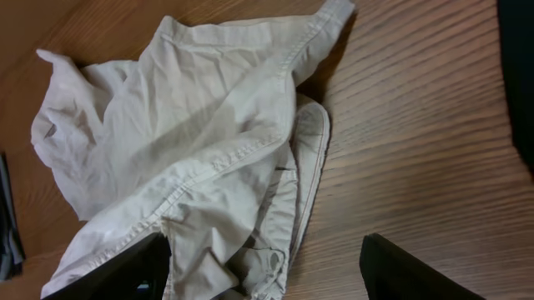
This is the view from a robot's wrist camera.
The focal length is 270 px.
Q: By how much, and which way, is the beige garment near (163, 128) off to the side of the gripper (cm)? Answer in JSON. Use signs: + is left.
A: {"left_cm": 12.6}
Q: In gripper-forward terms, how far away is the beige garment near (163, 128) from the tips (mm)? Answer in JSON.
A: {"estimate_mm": 242}
